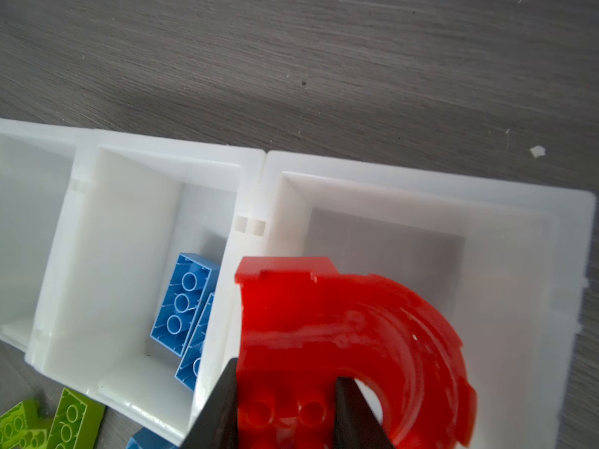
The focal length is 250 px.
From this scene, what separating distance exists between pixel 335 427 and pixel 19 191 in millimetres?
292

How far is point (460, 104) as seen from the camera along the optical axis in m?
0.176

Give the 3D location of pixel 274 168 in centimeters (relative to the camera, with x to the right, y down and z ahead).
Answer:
(-1.2, -2.4, 11.6)

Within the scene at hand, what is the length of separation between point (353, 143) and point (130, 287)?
19.7cm

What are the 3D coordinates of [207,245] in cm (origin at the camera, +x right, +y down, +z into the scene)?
(-7.8, 1.7, 20.8)

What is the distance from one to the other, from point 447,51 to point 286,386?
0.221 m

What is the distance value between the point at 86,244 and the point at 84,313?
43 millimetres

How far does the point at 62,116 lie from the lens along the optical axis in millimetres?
279

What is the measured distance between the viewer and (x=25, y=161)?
0.660ft

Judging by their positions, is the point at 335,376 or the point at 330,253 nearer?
the point at 335,376

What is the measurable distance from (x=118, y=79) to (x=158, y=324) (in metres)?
0.248

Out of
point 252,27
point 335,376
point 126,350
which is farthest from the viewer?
point 252,27

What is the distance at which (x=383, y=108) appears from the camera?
0.189 meters

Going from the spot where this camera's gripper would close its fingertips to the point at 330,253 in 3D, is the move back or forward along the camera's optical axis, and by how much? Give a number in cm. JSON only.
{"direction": "forward", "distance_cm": 8.7}

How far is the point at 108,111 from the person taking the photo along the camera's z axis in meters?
0.261

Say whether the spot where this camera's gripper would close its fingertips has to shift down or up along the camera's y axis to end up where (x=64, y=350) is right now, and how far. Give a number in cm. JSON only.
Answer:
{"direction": "down", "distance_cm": 2.2}

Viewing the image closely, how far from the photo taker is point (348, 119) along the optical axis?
19.4cm

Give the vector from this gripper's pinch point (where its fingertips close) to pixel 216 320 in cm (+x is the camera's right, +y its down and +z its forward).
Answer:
(-3.3, -0.9, 2.1)

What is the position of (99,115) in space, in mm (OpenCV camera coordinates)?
(-219, -112, 264)

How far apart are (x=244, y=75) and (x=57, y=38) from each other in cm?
27.8

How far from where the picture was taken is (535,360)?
0.283 feet

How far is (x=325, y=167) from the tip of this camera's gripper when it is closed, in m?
0.078

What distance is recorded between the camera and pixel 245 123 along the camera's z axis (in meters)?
0.216

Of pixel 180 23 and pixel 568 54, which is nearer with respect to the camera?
pixel 568 54

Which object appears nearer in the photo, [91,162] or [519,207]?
[519,207]

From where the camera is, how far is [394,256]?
171mm

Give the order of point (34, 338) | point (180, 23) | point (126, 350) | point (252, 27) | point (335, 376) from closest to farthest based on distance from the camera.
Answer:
point (335, 376)
point (34, 338)
point (126, 350)
point (252, 27)
point (180, 23)
